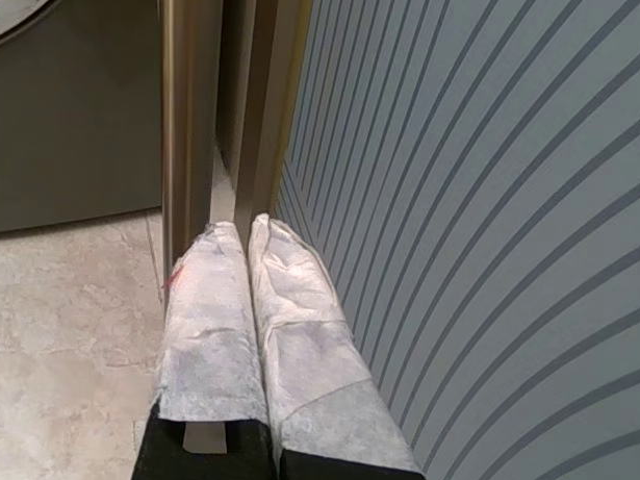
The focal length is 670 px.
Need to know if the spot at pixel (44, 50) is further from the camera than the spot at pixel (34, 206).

no

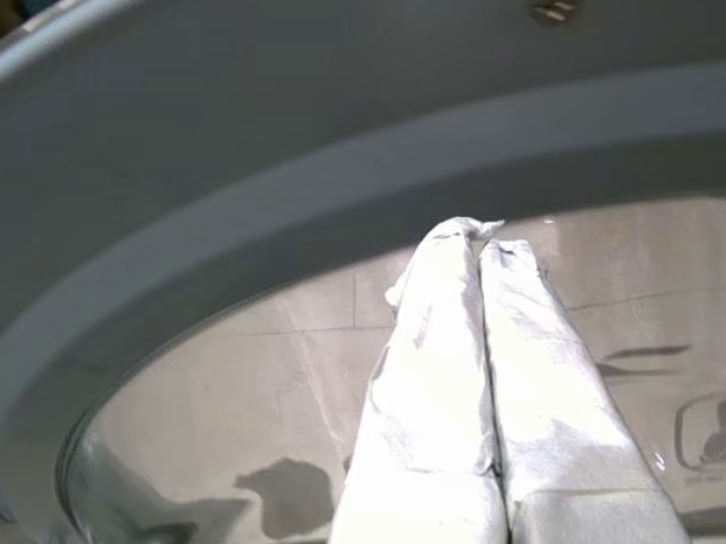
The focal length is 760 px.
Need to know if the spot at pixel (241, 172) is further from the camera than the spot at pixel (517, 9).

yes

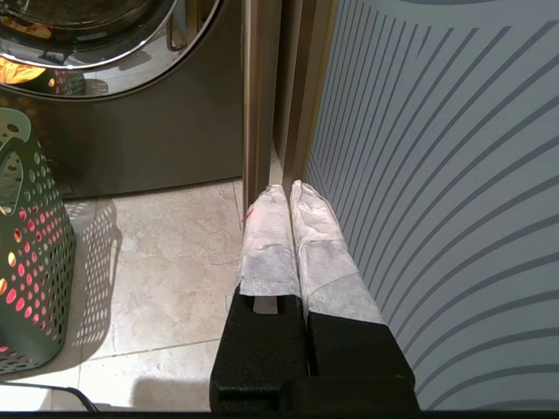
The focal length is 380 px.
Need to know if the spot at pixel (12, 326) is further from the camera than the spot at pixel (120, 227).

no

